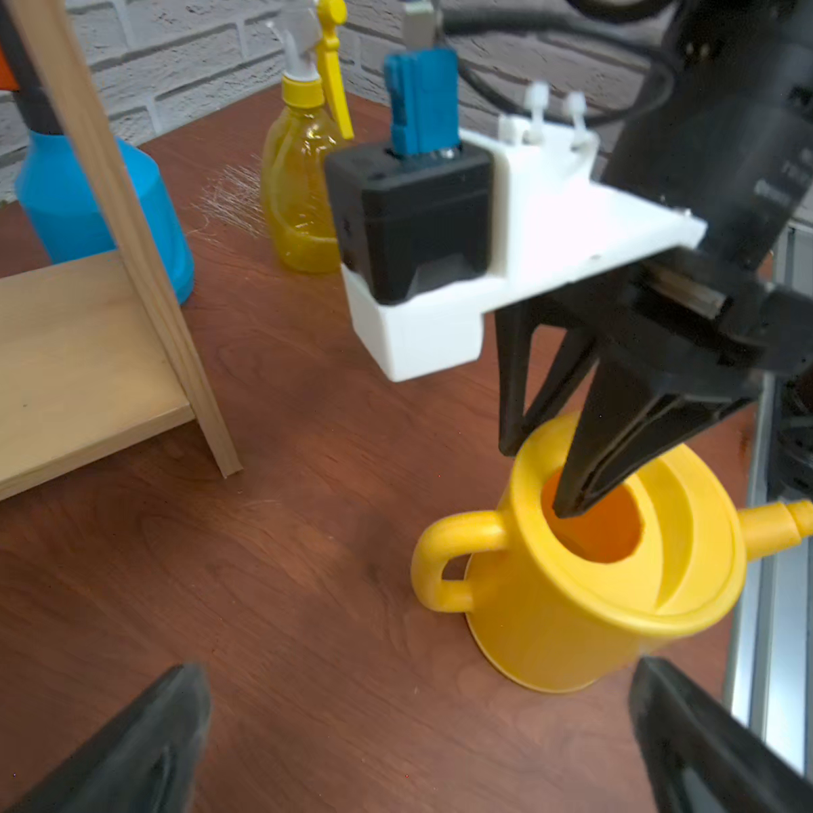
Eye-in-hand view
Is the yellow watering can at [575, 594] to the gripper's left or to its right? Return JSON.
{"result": "right"}
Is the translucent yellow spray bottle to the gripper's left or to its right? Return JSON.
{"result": "left"}
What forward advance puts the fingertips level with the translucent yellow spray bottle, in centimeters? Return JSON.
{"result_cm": 33.9}
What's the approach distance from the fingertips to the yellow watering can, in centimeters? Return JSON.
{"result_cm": 6.1}
